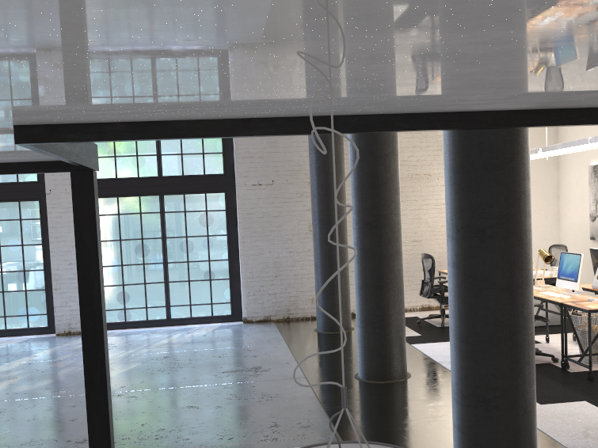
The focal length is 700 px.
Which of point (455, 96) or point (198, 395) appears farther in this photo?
point (198, 395)

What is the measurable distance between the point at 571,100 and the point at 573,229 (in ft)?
30.4

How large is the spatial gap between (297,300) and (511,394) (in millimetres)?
7629

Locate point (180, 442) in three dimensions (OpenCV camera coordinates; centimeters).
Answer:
(-96, 178, 567)

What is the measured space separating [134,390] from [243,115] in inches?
200

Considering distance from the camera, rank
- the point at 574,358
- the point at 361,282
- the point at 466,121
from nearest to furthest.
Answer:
the point at 466,121 → the point at 361,282 → the point at 574,358

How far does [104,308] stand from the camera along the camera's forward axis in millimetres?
5136

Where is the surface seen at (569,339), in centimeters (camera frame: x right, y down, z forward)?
(350, 150, 901)

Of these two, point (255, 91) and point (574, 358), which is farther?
point (574, 358)

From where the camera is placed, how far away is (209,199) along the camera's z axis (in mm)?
11867

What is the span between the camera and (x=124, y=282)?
38.4 ft

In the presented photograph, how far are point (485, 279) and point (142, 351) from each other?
253 inches

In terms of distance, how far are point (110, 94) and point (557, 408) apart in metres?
5.08

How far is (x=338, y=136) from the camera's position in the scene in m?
10.4

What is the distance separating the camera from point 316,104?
9.68ft

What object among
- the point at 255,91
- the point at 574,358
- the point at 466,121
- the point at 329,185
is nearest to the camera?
the point at 255,91

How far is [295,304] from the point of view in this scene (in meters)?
11.7

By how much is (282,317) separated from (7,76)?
32.3ft

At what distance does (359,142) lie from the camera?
7331 mm

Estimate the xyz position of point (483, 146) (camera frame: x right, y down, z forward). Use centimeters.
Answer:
(110, -47, 422)

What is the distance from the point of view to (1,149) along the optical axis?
4189 mm

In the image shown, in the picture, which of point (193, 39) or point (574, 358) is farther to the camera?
point (574, 358)

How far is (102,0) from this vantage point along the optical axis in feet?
4.69
